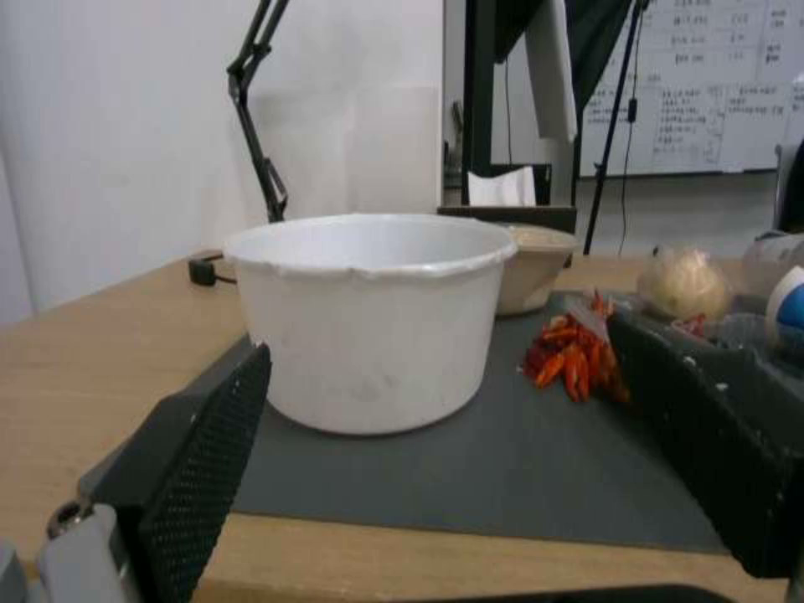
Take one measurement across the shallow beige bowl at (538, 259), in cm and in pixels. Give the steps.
Physical size ≈ 10.5 cm
Endpoints: (531, 310), (544, 228)
Apparent size = sqrt((544 - 531)^2 + (310 - 228)^2) = 83 px
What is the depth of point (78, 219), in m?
0.853
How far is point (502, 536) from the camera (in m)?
0.202
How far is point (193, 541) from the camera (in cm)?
7.9
